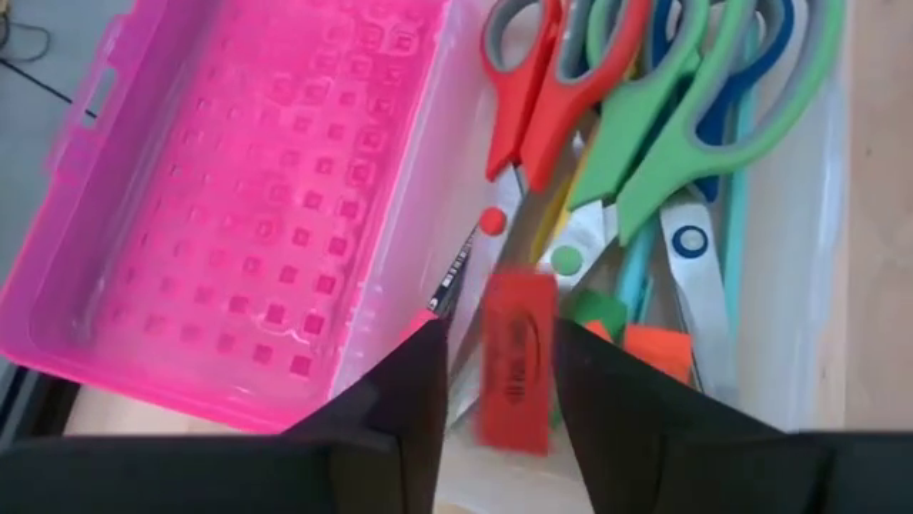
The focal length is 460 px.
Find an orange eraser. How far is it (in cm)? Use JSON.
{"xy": [658, 344], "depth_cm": 14.4}
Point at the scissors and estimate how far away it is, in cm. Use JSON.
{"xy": [616, 199], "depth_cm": 15.2}
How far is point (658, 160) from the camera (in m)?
0.145
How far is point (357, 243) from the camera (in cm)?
19.3
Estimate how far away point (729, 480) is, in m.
0.047
